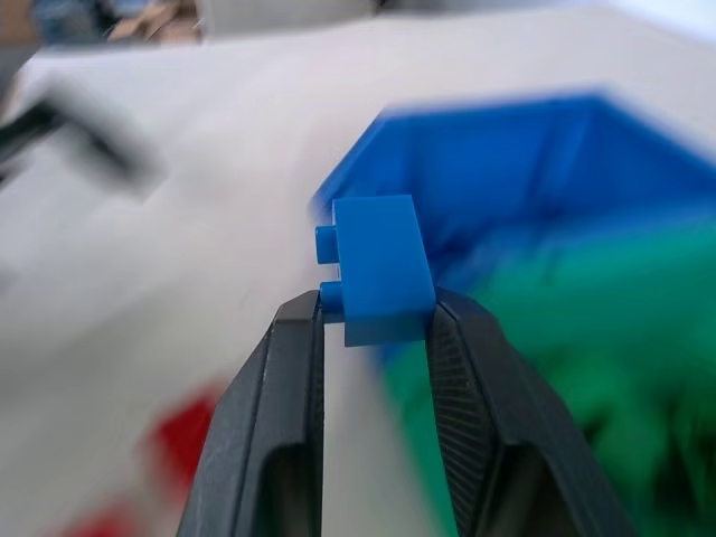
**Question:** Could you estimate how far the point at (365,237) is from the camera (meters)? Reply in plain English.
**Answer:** Close to 0.102 m.

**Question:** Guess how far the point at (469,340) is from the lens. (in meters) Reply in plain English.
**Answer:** About 0.072 m.

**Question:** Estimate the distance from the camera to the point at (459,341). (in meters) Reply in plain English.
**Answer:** Estimated at 0.073 m.

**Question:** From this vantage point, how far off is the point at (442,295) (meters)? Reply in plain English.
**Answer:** The point at (442,295) sits about 0.091 m away.

